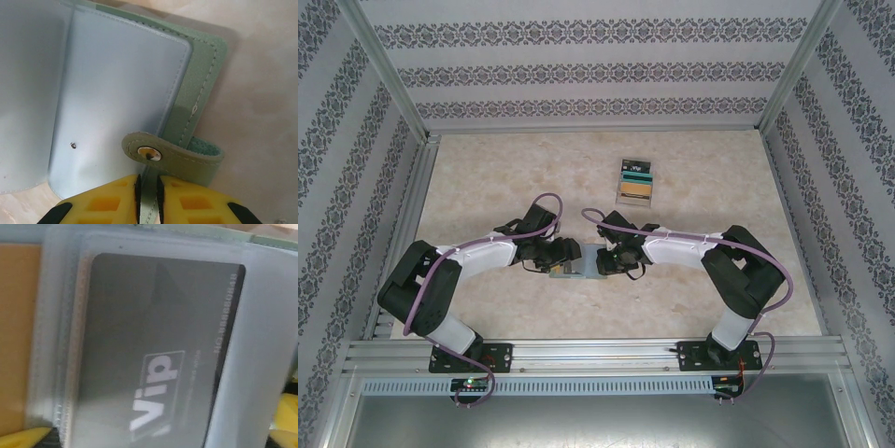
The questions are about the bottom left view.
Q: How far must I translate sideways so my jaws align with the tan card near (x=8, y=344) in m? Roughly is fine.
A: left: 0.04
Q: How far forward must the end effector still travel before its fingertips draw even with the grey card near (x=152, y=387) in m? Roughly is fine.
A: 0.02
